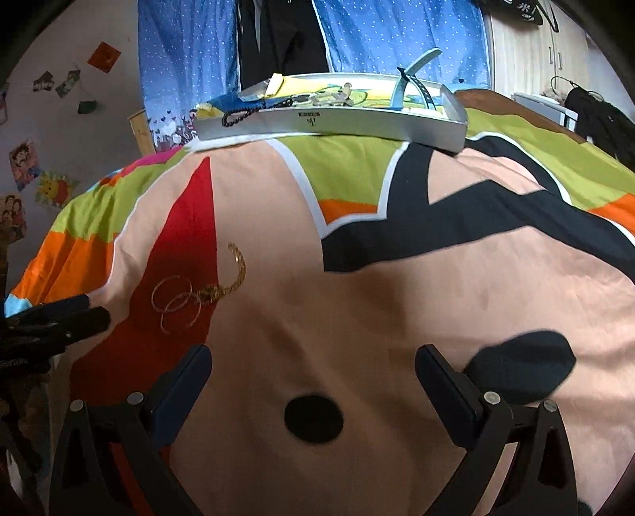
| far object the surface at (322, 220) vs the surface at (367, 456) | surface at (322, 220) |
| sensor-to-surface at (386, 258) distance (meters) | 0.180 |
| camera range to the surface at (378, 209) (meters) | 0.199 |
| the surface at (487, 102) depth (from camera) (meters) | 0.279 |
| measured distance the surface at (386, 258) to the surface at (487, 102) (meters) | 0.428 |
